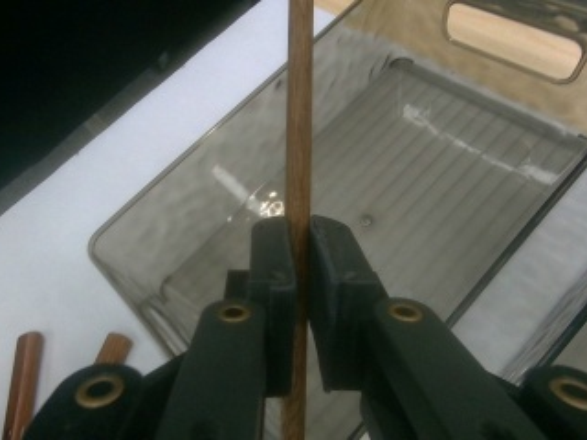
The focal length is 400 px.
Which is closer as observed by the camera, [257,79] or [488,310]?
[488,310]

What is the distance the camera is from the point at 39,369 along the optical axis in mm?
251

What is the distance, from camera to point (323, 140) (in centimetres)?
29.5

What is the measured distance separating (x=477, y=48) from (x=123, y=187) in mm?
273

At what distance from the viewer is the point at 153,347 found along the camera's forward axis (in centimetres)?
24.6

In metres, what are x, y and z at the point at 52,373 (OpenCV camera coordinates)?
(-0.159, 0.101, 0.249)

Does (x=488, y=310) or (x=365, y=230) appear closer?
(x=488, y=310)

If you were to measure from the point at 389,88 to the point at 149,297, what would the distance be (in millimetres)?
227

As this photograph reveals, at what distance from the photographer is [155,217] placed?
22.5cm

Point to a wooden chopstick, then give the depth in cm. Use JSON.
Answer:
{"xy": [298, 138], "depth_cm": 8.6}

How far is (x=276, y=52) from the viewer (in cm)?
35.0

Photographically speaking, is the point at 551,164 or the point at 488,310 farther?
the point at 551,164

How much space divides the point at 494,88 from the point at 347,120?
0.100 metres

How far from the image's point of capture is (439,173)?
0.266 metres

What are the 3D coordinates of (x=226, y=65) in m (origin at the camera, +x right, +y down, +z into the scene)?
(-0.061, -0.140, 0.355)

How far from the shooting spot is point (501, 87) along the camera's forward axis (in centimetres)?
27.9

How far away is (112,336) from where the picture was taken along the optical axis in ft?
0.802
